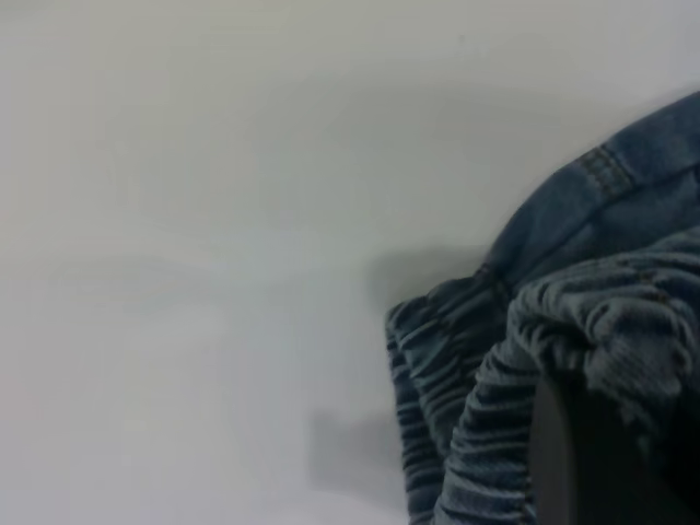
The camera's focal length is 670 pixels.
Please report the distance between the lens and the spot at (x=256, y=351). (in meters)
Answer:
0.271
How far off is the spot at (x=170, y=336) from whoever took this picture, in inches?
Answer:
10.9
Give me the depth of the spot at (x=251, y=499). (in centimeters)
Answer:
26.7
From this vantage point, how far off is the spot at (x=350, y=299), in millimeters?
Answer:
264
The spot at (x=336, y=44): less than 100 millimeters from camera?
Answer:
no
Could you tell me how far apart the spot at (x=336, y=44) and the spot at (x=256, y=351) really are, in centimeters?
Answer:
13.0
